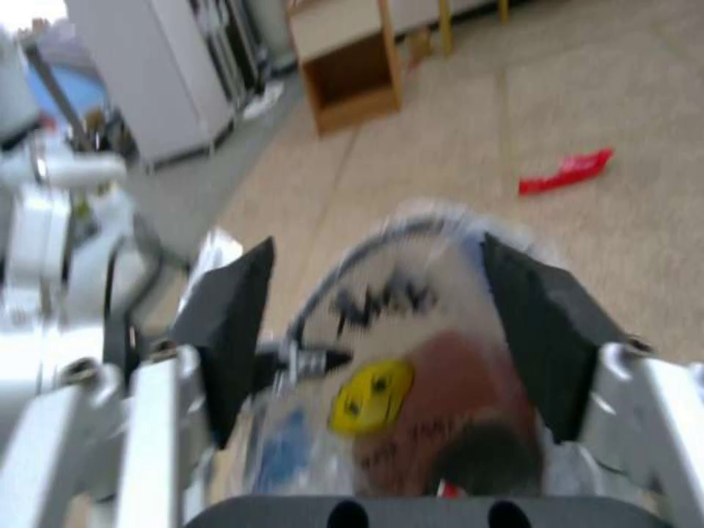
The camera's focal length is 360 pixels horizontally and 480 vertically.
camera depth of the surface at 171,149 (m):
2.126
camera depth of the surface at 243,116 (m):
2.417
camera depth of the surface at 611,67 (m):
1.251
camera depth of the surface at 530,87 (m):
1.349
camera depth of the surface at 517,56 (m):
1.576
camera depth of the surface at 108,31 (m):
1.856
